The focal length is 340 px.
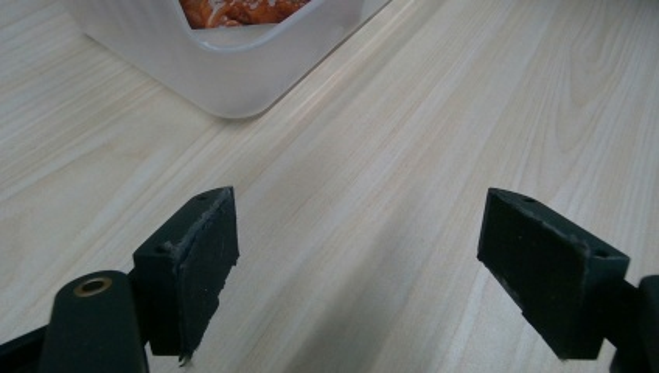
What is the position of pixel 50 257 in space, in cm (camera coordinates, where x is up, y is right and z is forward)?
(-2.8, -11.0, 13.1)

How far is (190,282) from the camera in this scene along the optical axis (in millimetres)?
67

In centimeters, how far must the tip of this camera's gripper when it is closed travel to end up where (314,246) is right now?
3.9

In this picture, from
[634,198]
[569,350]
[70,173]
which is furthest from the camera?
[634,198]

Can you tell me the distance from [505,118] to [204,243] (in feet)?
0.604

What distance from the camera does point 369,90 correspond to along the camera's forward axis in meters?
0.194

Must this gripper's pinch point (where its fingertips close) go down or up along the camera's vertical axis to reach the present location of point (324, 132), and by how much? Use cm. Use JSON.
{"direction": "up", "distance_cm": 3.5}

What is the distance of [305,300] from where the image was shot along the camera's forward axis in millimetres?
133

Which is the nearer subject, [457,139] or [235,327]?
[235,327]

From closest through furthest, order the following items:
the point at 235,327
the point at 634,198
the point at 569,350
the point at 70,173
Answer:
1. the point at 569,350
2. the point at 235,327
3. the point at 70,173
4. the point at 634,198

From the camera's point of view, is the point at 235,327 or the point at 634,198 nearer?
the point at 235,327

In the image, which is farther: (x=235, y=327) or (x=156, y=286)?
(x=235, y=327)

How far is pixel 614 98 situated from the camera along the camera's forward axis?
21.3 cm

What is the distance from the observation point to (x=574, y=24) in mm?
251

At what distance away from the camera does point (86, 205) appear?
5.64 inches

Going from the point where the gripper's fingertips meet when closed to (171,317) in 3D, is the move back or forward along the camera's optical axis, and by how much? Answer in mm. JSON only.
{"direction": "back", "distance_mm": 51}

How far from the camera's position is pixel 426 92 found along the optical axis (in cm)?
19.9

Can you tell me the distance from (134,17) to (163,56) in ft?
0.057

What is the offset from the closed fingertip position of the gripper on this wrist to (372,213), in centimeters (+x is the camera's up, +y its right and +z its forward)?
(-0.5, 1.0, 4.2)

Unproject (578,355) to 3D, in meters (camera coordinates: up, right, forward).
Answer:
(-0.031, 0.045, 0.061)

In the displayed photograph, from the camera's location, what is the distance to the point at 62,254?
0.434ft

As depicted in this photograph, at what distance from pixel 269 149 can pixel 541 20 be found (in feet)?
0.757

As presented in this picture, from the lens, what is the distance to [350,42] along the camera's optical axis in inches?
8.43

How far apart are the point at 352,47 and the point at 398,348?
172 millimetres

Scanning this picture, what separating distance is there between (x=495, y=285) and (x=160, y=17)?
168mm

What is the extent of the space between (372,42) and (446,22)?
63 mm

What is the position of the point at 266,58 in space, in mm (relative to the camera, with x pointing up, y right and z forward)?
(52, -26, 137)
